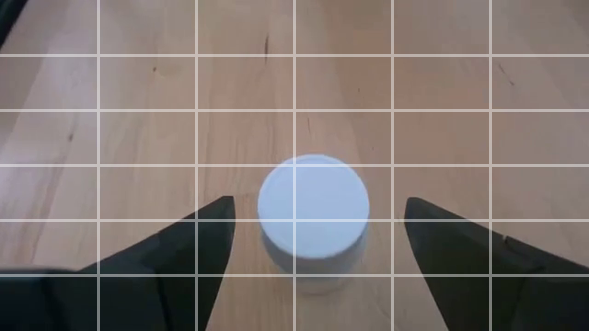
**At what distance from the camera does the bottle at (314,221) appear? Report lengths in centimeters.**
It's 9 cm away.

